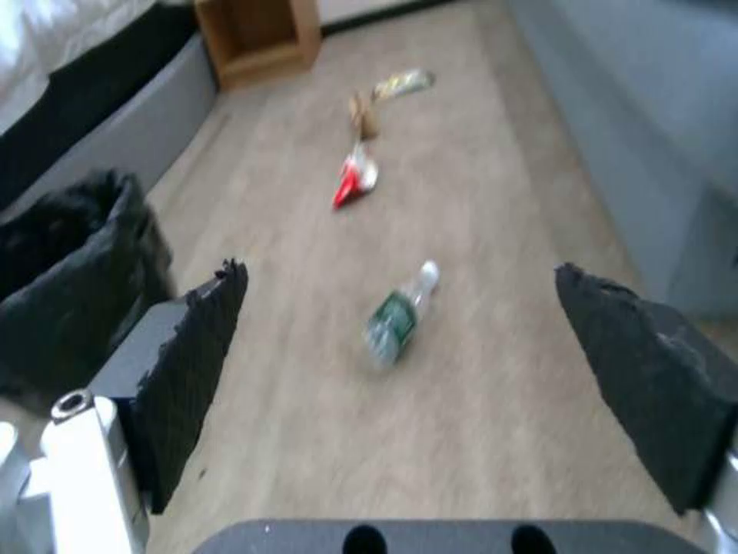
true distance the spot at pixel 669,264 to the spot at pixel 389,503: 436 mm
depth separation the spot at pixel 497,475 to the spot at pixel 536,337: 104 mm
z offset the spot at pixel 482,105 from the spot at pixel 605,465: 597 mm
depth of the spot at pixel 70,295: 429 mm
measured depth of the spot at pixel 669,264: 492 mm
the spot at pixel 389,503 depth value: 467 mm
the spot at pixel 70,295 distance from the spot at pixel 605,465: 640 mm
